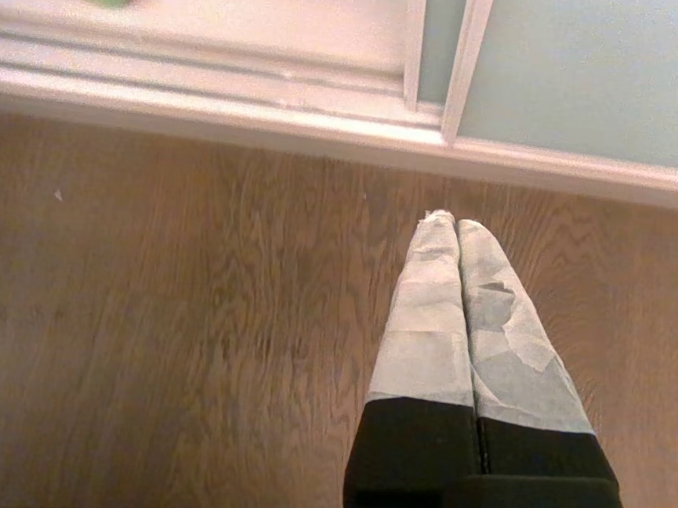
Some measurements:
Between the point at (190,28) and the point at (529,141), what's closest to the camera?
A) the point at (190,28) B) the point at (529,141)
B
From this vantage point, how far off is the point at (92,382)?
A) 350 mm B) 189 mm C) 1199 mm D) 648 mm
D
At what distance from the camera does the point at (196,342) appear?
A) 2000 mm B) 1374 mm C) 649 mm D) 945 mm
C
What's the range from the camera to the point at (44,375)?
A) 410 mm B) 654 mm
B
The point at (114,214) is less than 380 mm from camera, true?
A) Yes B) No
B
